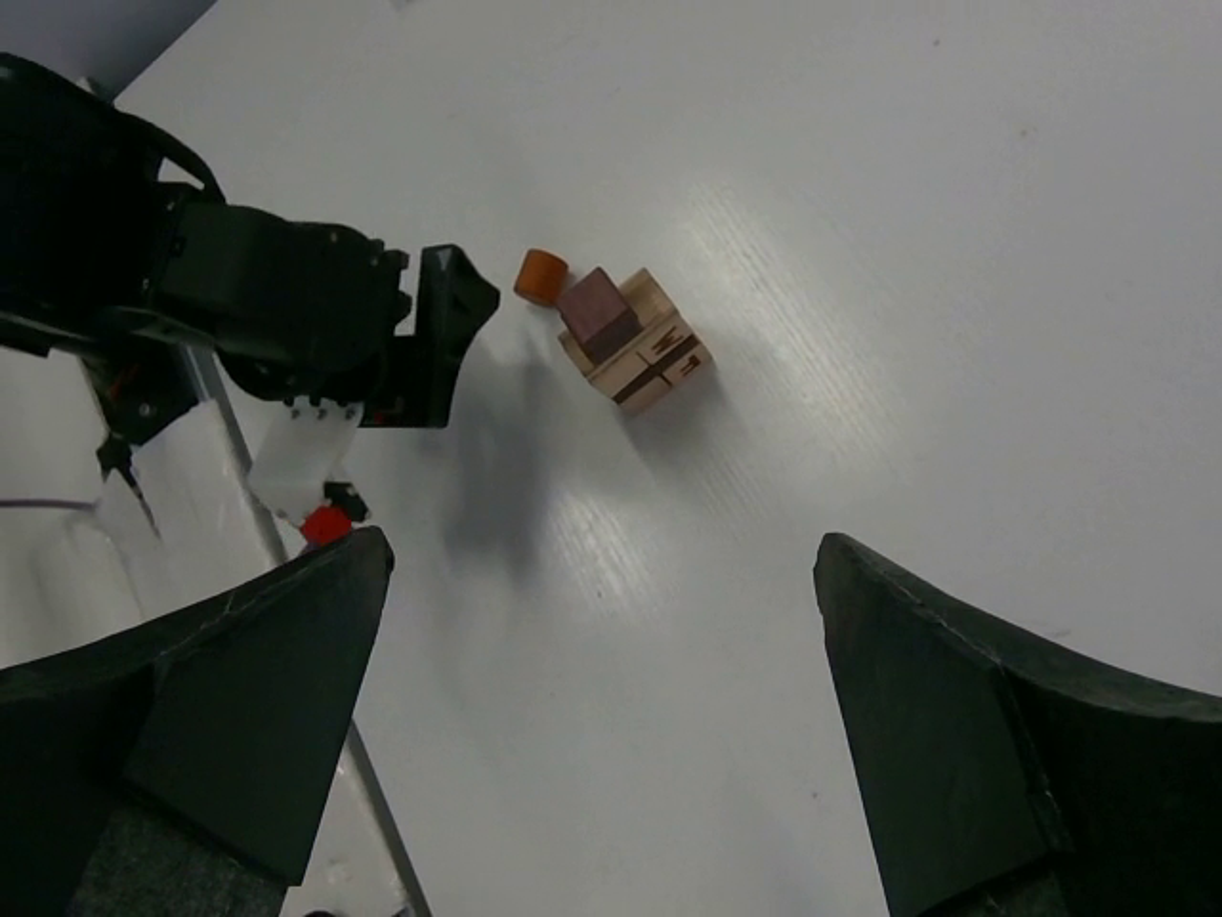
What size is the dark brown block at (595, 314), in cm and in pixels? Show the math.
Real size ≈ 3.9 cm
Endpoints: (574, 284), (620, 348)
Size in pixels = √((620 - 574)² + (348 - 284)²) = 79 px
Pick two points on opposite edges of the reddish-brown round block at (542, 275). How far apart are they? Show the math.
Real size ≈ 3.4 cm
Endpoints: (533, 302), (551, 253)
Size in pixels = √((551 - 533)² + (302 - 253)²) = 52 px
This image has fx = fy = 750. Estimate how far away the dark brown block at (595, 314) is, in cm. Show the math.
Distance = focal length · real size / size in pixels = 750 · 3.9 / 79 = 37.0 cm
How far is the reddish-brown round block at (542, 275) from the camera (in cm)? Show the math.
Distance = focal length · real size / size in pixels = 750 · 3.4 / 52 = 49.0 cm
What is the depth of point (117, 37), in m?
0.711
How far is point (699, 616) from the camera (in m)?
0.438
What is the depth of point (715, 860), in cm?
41.1
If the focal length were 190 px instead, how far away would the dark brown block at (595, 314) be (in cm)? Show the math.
Distance = focal length · real size / size in pixels = 190 · 3.9 / 79 = 9.4 cm
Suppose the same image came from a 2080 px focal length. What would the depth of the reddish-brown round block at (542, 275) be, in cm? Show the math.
Distance = focal length · real size / size in pixels = 2080 · 3.4 / 52 = 136.0 cm
